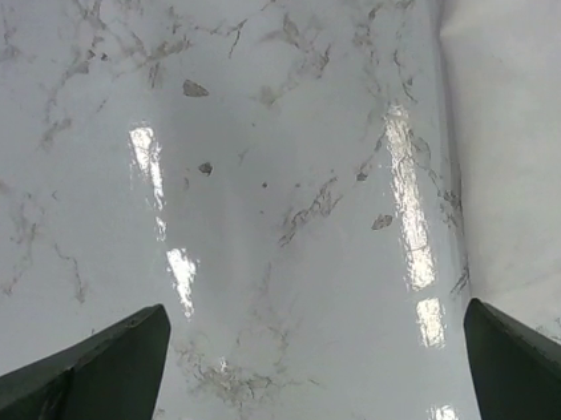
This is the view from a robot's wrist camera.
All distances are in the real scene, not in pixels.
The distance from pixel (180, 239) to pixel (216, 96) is 2.6 in.
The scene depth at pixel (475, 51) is 9.3 in.
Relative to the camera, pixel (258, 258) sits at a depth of 9.7 in.
